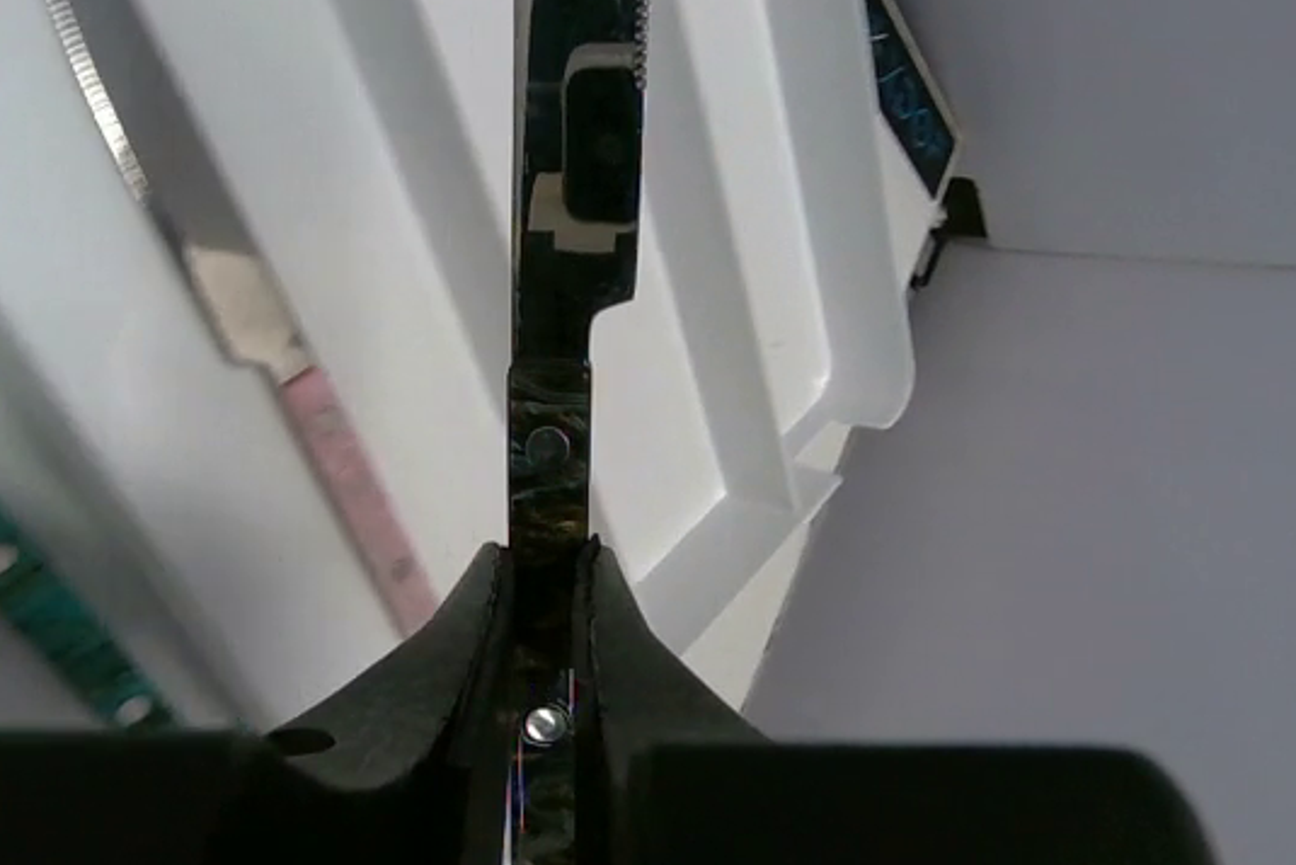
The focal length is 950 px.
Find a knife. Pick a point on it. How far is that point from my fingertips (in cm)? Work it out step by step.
Where the fingertips would meet: pixel (549, 566), depth ≈ 14.9 cm
Knife: pixel (170, 178), depth ≈ 19.5 cm
Forward = object depth - fingertip depth = 19.5 - 14.9 = 4.6 cm
Right of the fingertips ≈ -8.0 cm
Down from the fingertips ≈ -7.5 cm
Straight-line distance = sqrt(forward^2 + right^2 + down^2) = sqrt(4.6^2 + (-8.0)^2 + (-7.5)^2) = 11.9 cm
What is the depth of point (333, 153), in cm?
22.0
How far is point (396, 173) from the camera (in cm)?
23.2
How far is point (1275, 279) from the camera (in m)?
0.397
